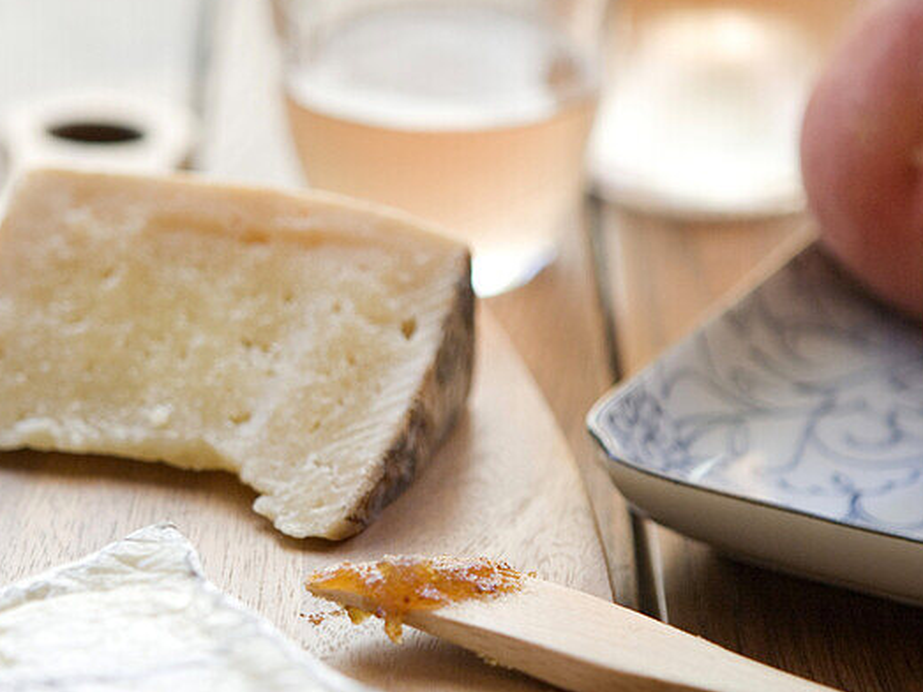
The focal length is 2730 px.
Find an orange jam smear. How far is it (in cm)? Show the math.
Pixel: (413, 585)
Endpoints: (309, 588), (525, 576)
Size in pixels = sqrt((525 - 309)**2 + (588 - 576)**2) = 216 px
Real size ~ 3.5 cm
Distance = focal length * real size / size in pixels = 2730 * 3.5 / 216 = 44.2 cm
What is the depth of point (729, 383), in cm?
52.0
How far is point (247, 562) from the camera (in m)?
0.465
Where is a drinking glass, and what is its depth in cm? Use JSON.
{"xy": [447, 37], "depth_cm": 59.0}
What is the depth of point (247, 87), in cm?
68.3
